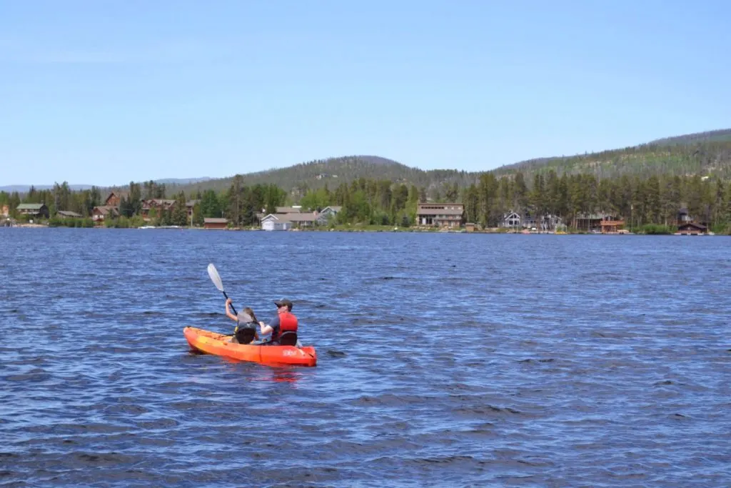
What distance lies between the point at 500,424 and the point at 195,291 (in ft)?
105

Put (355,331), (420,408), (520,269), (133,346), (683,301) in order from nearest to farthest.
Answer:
(420,408) → (133,346) → (355,331) → (683,301) → (520,269)

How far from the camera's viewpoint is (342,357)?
81.1 ft

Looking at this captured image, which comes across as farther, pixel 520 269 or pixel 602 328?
pixel 520 269

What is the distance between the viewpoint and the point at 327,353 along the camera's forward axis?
83.4 feet

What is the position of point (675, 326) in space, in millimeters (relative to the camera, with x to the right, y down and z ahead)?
(12252, 3243, 32781)

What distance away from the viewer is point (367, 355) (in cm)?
2519

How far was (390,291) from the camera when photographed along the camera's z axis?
155 feet

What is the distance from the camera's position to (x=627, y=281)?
57312 mm

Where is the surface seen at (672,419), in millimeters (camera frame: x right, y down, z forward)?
(6492, 3695, 17531)

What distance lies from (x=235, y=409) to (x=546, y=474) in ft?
23.8

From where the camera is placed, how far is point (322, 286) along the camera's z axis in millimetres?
51344

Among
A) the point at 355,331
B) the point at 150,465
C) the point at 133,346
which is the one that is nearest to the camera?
the point at 150,465

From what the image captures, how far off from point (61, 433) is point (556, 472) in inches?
365

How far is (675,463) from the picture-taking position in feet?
47.9

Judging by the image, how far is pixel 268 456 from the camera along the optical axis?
48.8 ft

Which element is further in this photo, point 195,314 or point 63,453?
point 195,314

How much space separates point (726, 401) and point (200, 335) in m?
14.8

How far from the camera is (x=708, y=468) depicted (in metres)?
14.4

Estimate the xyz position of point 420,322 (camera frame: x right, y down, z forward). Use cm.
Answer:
(218, 314, 3316)

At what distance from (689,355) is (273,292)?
2607cm

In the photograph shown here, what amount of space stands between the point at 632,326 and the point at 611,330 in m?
1.74

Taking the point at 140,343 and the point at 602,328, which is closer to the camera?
the point at 140,343
